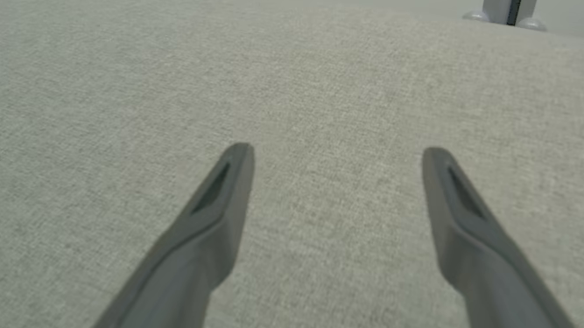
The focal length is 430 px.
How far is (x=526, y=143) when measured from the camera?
0.557 feet

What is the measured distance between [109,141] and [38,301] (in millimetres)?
77

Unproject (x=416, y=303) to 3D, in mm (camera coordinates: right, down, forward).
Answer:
(37, 42, 127)

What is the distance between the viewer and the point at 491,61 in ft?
0.749

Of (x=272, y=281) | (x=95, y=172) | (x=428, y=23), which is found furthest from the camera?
(x=428, y=23)

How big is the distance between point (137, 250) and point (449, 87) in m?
0.157

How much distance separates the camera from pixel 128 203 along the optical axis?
172 millimetres

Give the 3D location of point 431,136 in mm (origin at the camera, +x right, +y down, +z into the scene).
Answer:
(60, -12, 179)

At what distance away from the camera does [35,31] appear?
1.023 feet

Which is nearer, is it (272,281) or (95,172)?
(272,281)

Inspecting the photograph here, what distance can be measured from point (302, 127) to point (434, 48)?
11.0 centimetres

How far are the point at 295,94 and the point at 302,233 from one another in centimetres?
8.7

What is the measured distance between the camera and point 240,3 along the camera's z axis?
332 millimetres

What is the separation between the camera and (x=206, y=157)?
0.609 feet

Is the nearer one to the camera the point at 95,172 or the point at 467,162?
the point at 467,162

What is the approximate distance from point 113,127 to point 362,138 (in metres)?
0.117

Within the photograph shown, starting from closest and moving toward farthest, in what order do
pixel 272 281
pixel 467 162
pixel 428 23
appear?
1. pixel 272 281
2. pixel 467 162
3. pixel 428 23

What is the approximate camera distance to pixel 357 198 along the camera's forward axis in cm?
15.8

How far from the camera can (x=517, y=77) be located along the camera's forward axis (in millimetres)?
211

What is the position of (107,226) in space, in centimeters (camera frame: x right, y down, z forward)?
(-6.7, 2.2, 16.6)

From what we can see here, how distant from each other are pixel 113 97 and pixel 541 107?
214 mm

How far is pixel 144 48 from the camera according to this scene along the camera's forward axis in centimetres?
27.1

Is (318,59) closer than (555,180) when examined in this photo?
No
